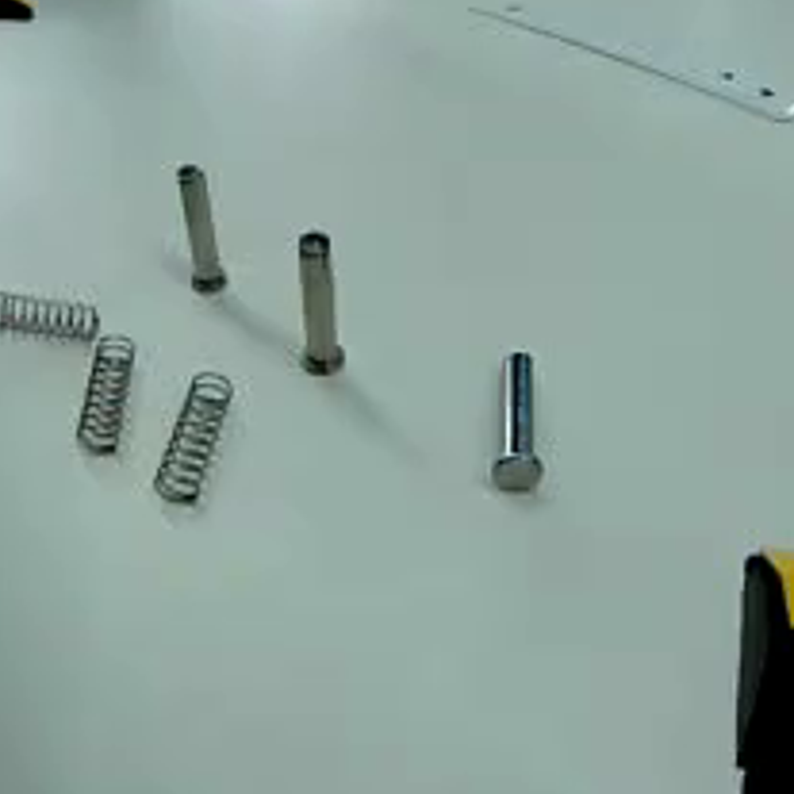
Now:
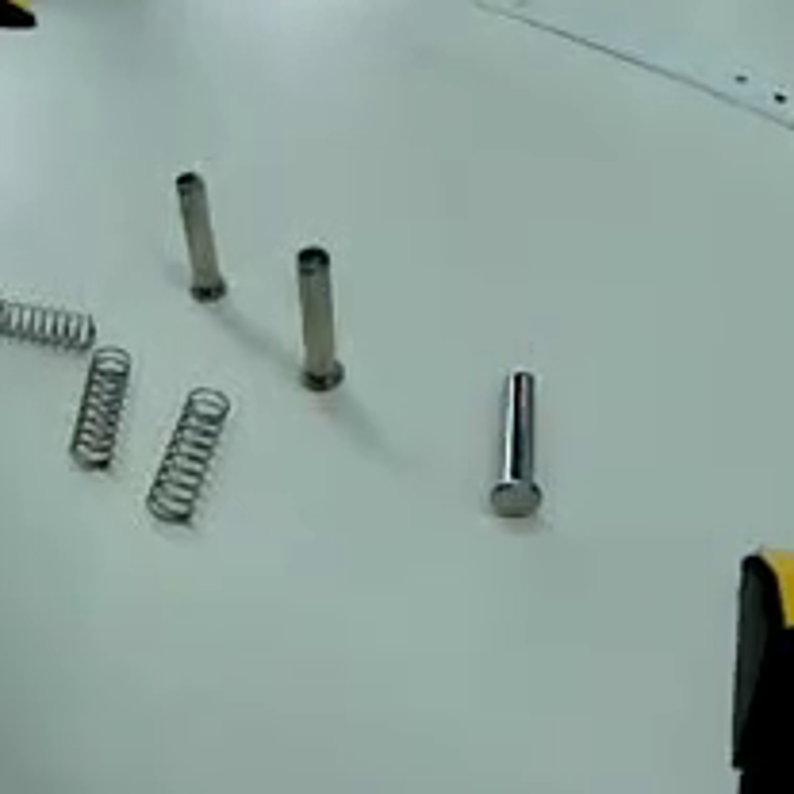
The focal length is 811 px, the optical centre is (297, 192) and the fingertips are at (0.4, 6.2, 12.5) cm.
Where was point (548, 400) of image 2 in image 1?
[544, 378]
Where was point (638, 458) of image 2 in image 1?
[635, 438]
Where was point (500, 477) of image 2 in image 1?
[501, 452]
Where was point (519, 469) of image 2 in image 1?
[519, 445]
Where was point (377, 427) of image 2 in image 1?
[379, 409]
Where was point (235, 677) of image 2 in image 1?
[243, 656]
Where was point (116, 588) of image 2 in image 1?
[119, 582]
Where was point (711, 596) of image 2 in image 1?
[713, 585]
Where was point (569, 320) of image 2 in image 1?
[564, 307]
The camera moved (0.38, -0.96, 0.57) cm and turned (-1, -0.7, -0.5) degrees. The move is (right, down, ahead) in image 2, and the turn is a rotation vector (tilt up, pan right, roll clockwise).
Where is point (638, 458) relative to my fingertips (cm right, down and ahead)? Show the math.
Match in image 1: (635, 438)
Lens distortion: too large to triangulate
Depth by eye ≈ 26.1 cm
Right of the camera ≈ 12.2 cm
Down from the camera ≈ 9.5 cm
Offset = (right, down, depth) - fingertips = (12.2, 9.5, 26.1) - (0.4, 6.2, 12.5) = (11.8, 3.3, 13.6) cm
Would the fingertips close on that exact spot? no
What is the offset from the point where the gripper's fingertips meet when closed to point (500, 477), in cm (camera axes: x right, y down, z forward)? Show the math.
Match in image 1: (501, 452)
Lens distortion: too large to triangulate
Depth by eye ≈ 25.5 cm
Right of the camera ≈ 6.8 cm
Down from the camera ≈ 9.6 cm
Offset = (right, down, depth) - fingertips = (6.8, 9.6, 25.5) - (0.4, 6.2, 12.5) = (6.4, 3.4, 13.0) cm
Would the fingertips close on that exact spot? no
